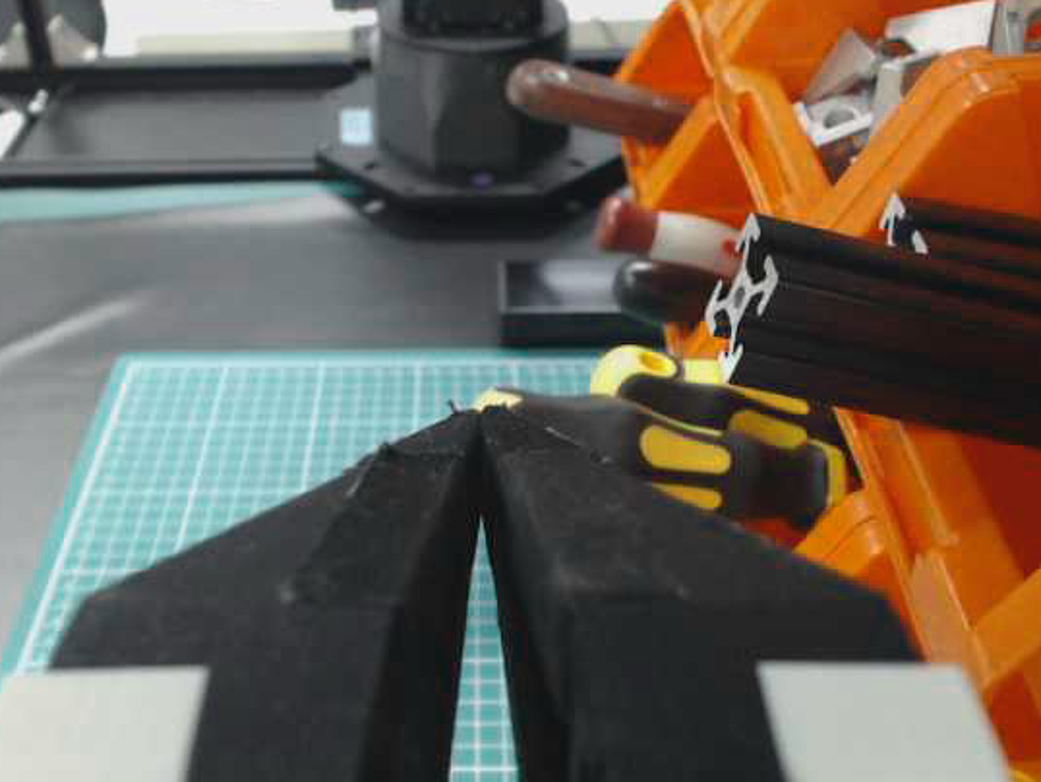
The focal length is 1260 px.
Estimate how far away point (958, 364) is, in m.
0.20
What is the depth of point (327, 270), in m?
0.65
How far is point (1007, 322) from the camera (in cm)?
19.9
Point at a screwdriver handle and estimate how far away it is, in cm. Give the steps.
Position in the image: (550, 91)
Opposite edges: (590, 127), (603, 76)
Span in the image = √((603 - 590)² + (127 - 76)²) = 53 px
Real span ≈ 1.9 cm
Depth = focal length · real span / span in the image = 1260 · 1.9 / 53 = 45.2 cm
